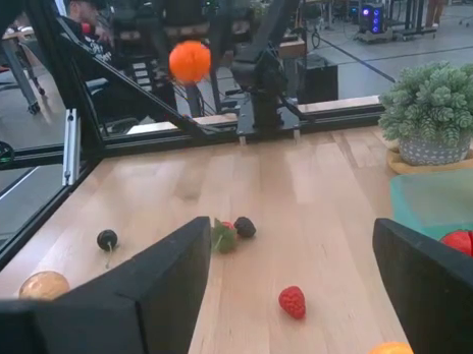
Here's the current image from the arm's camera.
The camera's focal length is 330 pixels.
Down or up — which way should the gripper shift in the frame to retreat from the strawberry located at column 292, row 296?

up

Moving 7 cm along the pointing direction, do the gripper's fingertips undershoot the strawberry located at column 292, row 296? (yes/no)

yes

